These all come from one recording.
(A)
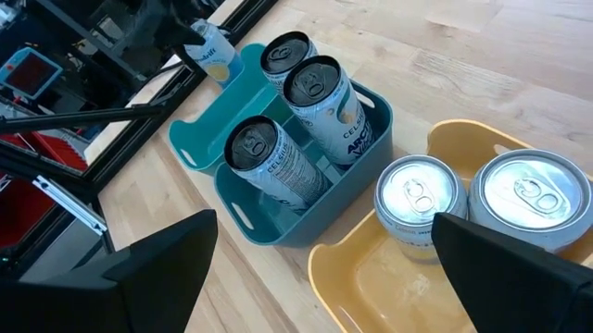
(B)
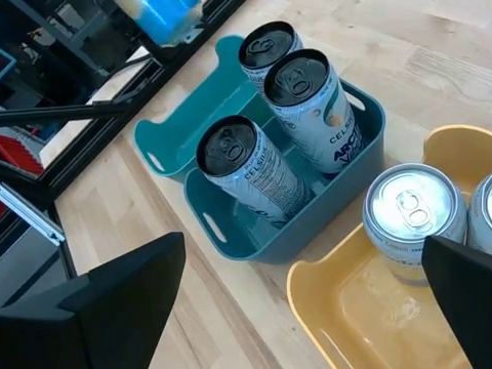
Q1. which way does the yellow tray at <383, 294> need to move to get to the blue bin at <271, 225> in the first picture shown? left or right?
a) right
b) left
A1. b

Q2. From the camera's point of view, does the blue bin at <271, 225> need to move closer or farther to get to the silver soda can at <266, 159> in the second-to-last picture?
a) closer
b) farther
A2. a

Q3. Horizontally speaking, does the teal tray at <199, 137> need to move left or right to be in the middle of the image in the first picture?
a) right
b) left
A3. a

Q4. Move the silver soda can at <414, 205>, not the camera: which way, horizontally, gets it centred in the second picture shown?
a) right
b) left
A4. b

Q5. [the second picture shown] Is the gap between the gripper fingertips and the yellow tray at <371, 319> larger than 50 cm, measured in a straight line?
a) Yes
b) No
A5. b

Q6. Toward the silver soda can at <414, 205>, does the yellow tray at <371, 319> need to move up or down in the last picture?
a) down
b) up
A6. b

